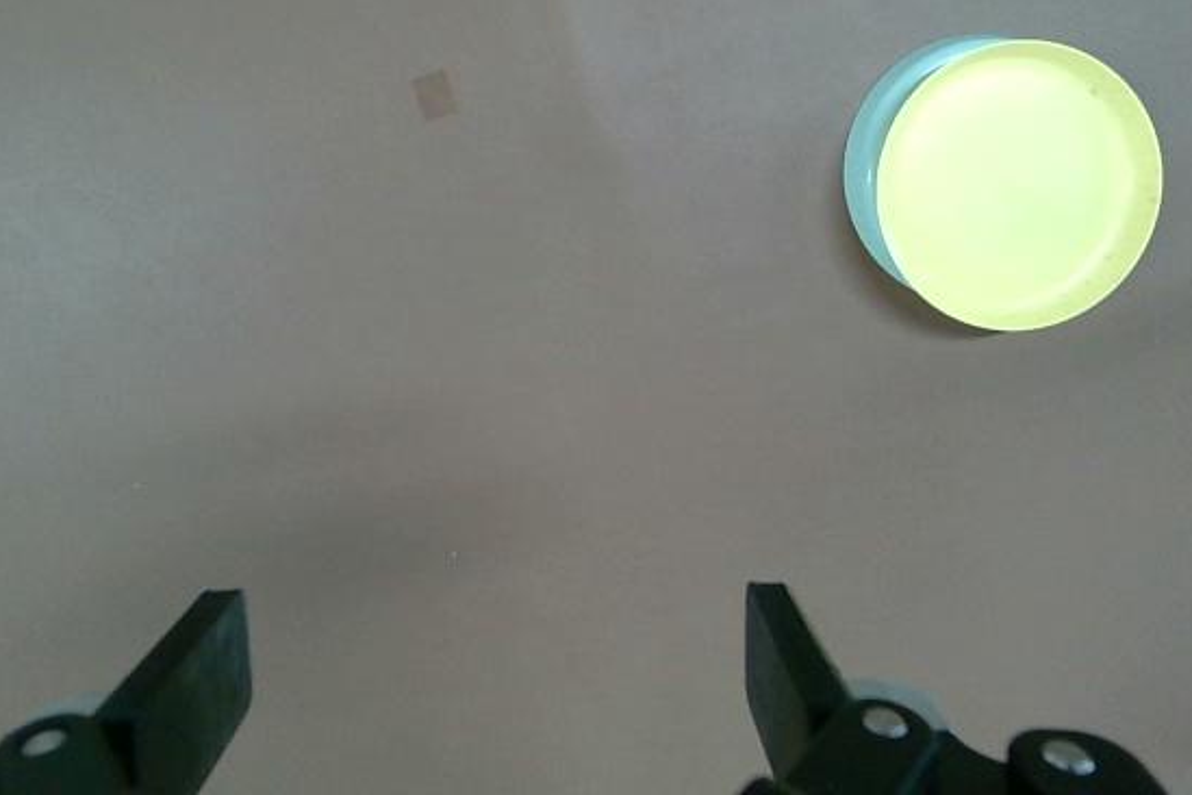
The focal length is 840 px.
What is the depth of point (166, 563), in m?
0.593
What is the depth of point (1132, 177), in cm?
54.0
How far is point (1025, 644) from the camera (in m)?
0.592
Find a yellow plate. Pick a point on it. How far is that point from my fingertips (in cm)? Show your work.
Where the fingertips would meet: pixel (501, 601), depth ≈ 16.4 cm
Yellow plate: pixel (1021, 177), depth ≈ 54.5 cm
Ahead = object depth - fingertip depth = 54.5 - 16.4 = 38.1 cm
Right of the fingertips ≈ 31.5 cm
Down from the fingertips ≈ -13.1 cm
Straight-line distance = √(ahead² + right² + down²) = √(38.1² + 31.5² + (-13.1)²) = 51.1 cm
